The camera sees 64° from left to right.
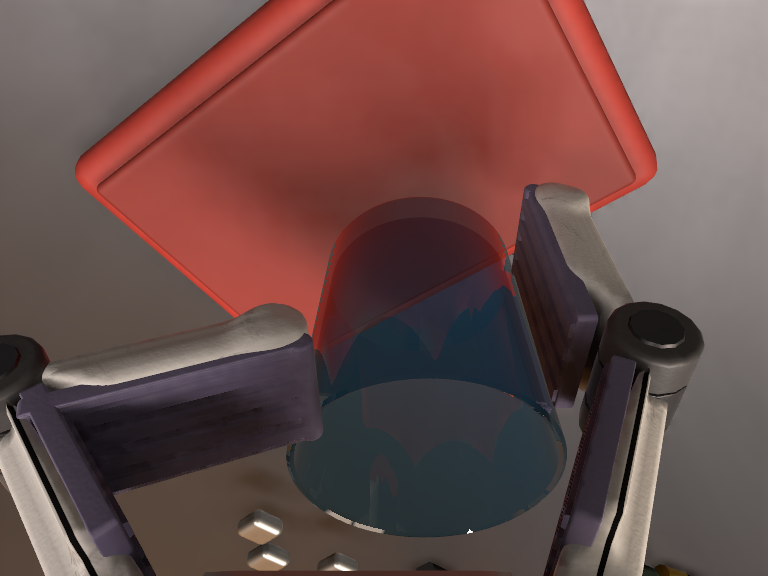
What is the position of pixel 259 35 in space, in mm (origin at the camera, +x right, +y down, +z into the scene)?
(-30, -61, 148)

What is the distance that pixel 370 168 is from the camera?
16.6 centimetres

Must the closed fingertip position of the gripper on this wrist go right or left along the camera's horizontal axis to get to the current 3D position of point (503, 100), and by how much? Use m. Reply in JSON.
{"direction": "right", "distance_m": 0.032}

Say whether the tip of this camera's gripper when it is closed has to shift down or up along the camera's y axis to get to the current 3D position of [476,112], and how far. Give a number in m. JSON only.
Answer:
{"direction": "up", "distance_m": 0.037}

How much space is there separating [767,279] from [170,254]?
0.198m

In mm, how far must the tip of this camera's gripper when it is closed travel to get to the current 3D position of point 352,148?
40

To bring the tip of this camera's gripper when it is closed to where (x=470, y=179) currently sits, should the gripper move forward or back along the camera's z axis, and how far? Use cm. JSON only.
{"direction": "forward", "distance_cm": 3.2}

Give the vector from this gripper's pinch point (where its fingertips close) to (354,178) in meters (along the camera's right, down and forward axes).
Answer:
(-0.006, -0.023, 0.032)

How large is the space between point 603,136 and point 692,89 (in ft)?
0.108

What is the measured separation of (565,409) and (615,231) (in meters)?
0.089

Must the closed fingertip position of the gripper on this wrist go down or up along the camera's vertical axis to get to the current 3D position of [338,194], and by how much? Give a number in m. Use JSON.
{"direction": "up", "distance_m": 0.019}

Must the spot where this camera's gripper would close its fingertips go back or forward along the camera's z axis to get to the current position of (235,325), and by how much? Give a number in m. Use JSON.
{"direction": "back", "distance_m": 0.036}

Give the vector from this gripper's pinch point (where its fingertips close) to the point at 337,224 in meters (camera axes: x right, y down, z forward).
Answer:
(-0.011, -0.011, 0.041)

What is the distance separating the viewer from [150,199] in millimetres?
172

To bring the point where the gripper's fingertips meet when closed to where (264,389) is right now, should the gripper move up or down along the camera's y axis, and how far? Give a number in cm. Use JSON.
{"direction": "down", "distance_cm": 2.4}

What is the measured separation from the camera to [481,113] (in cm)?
15.6

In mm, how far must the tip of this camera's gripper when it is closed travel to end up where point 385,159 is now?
39

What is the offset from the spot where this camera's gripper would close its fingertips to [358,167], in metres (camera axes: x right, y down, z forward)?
(-0.005, -0.025, 0.030)

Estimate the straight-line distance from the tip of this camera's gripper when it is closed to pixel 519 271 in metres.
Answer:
0.034

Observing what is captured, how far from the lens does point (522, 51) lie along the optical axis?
5.75 inches
